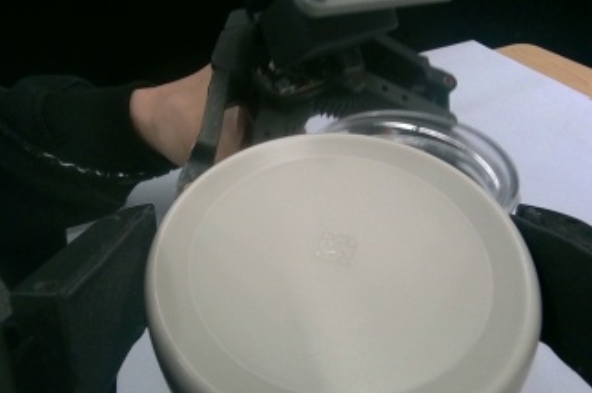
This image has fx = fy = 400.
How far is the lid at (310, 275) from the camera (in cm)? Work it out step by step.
Actual size ~ 7.2 cm
Edge pixels: (146, 275), (536, 275)
Size in pixels = 536 - 146 = 390 px
Depth = focal length * actual size / size in pixels = 400 * 7.2 / 390 = 7.4 cm
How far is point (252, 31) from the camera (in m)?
0.15
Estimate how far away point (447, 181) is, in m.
0.09
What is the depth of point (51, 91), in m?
0.24
